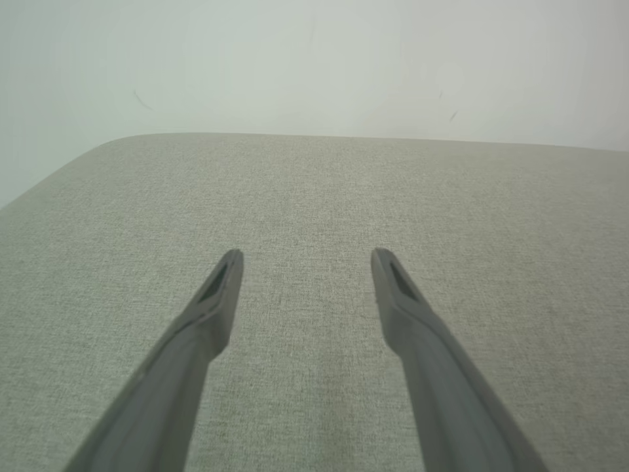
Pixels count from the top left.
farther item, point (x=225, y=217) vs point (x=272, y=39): point (x=272, y=39)
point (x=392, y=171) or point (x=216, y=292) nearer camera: point (x=216, y=292)
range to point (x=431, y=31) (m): 0.532
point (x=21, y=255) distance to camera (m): 0.236
